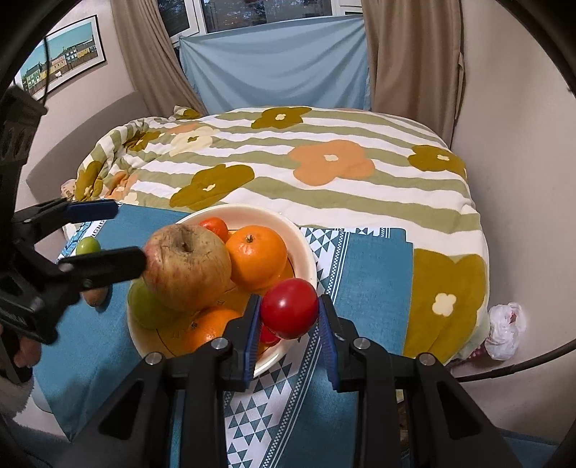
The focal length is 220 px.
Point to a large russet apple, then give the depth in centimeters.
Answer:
(187, 266), 13.4 centimeters

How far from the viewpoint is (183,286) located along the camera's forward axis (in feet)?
0.433

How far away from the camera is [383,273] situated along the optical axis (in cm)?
20.3

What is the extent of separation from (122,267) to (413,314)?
42.4cm

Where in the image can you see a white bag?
(504, 331)

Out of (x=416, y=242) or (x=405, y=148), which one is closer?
(x=416, y=242)

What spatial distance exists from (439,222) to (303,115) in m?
0.773

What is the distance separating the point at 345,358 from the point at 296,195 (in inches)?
21.92

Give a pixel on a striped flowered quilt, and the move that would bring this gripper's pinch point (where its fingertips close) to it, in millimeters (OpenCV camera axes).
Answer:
[324, 173], offset (107, -256, 504)

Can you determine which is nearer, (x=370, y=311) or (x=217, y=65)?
(x=370, y=311)

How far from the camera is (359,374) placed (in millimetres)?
62

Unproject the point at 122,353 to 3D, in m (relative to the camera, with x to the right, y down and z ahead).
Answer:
(-0.193, 0.125, 0.179)

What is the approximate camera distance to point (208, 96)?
1.294 meters

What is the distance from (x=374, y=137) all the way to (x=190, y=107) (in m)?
1.427

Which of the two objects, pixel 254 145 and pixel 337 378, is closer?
pixel 337 378

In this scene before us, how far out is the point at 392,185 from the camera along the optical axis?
561mm

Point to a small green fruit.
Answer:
(88, 247)

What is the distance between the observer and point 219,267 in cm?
15.0

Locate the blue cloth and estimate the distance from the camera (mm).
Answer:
(374, 274), 204 mm

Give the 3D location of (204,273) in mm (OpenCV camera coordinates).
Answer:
(-56, 18, 139)

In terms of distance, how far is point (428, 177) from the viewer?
0.549 metres

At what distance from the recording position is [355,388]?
0.203ft

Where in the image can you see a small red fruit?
(289,309)
